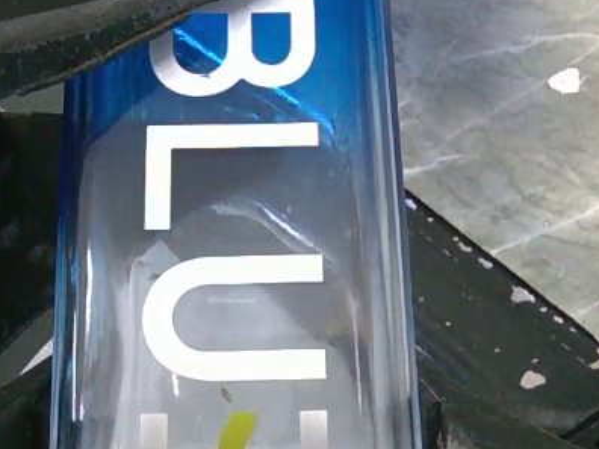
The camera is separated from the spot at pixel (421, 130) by 10.6 inches.
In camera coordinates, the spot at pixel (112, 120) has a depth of 4.5 inches.
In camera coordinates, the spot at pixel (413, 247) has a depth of 11.4 inches.
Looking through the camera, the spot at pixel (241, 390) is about 3.9 inches away.
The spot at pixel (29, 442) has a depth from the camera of 3.6 inches.
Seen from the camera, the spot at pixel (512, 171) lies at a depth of 10.1 inches.
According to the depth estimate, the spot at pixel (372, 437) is 3.9 inches from the camera.
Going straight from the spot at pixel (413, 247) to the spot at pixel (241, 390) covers 7.9 inches.
